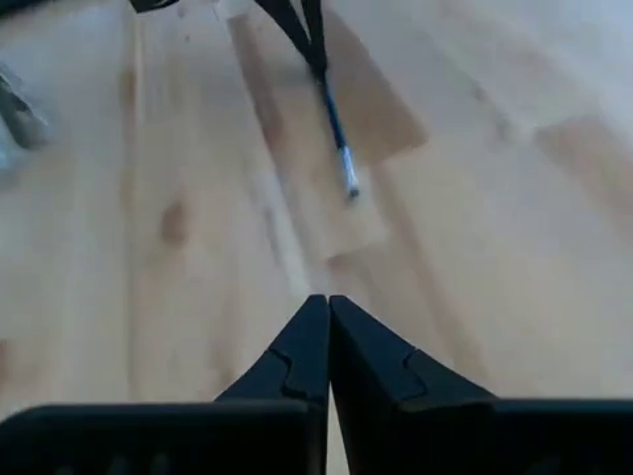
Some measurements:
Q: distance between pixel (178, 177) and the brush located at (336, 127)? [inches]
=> 4.1
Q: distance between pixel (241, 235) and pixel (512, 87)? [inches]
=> 6.9
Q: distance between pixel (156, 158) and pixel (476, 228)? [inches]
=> 8.1
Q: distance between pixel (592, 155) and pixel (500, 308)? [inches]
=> 3.8
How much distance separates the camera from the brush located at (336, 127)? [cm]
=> 26.0
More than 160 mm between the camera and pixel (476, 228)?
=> Yes.
